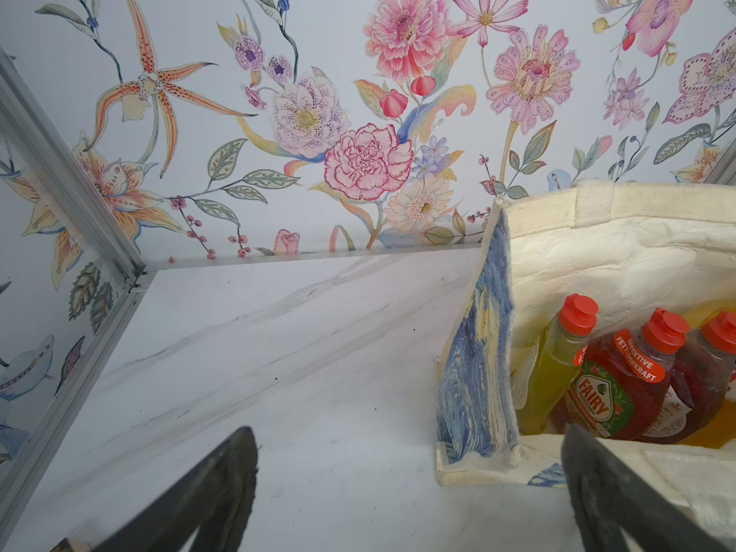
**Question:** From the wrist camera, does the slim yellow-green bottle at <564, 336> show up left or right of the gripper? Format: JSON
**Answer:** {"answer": "right"}

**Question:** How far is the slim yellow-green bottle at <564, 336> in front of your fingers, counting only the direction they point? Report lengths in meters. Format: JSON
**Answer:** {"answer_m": 0.159}

